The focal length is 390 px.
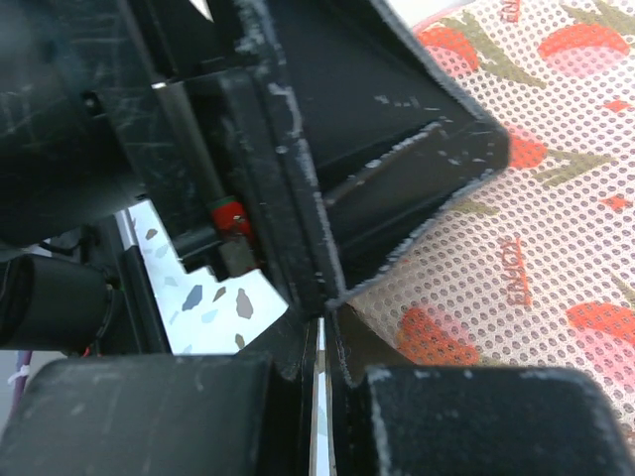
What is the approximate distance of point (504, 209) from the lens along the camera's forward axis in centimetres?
12.7

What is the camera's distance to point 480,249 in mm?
124

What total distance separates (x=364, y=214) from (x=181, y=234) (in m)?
0.04

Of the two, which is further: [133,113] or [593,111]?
[593,111]

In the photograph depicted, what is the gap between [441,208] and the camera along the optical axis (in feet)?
0.35

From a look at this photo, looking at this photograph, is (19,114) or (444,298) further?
(444,298)

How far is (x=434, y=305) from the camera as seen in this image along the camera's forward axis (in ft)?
0.40

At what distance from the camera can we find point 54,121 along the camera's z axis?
3.06 inches

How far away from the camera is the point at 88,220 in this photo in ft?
0.32

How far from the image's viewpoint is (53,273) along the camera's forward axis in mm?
247

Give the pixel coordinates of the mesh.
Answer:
(536, 228)

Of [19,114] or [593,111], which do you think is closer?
[19,114]

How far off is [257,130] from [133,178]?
0.04m

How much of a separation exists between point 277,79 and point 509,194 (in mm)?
97

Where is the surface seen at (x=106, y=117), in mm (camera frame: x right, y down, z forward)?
(-46, -27, 81)

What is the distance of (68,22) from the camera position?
68mm

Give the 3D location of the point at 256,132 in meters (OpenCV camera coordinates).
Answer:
(-0.011, -0.018, 0.064)

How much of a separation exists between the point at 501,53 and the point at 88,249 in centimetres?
32.2
